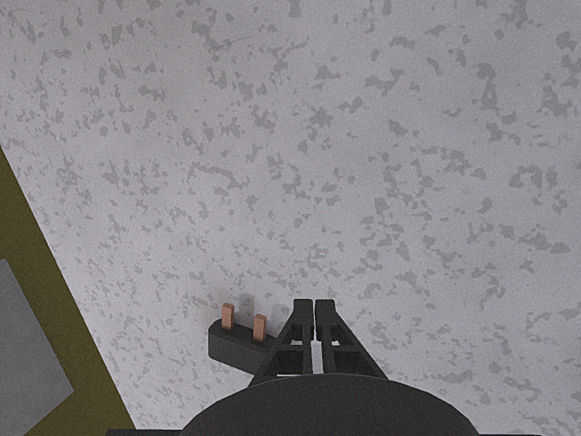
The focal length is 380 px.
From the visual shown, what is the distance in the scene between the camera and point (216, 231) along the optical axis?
227mm

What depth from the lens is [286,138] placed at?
18.9cm

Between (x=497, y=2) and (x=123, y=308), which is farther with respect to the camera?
(x=123, y=308)

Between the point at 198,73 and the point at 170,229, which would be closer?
the point at 198,73

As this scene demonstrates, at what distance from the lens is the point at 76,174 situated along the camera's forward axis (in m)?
0.254

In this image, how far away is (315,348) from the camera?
0.758 feet

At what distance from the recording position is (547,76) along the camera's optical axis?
0.142m

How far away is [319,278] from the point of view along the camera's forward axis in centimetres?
21.2

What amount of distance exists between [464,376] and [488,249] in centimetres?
7.4

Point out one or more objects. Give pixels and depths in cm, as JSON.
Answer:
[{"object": "plug", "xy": [239, 341], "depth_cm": 23.2}]

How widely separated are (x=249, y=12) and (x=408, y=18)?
7.1cm

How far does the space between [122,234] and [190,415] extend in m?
0.156

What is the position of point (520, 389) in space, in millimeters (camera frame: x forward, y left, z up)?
(191, -115, -86)

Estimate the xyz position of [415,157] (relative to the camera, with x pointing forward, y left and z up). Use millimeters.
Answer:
(170, -56, 27)

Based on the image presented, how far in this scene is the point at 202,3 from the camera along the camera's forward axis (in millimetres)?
181

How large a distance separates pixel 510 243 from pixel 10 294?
97.82 inches

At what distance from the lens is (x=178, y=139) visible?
21.3 centimetres

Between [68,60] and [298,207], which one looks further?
[68,60]
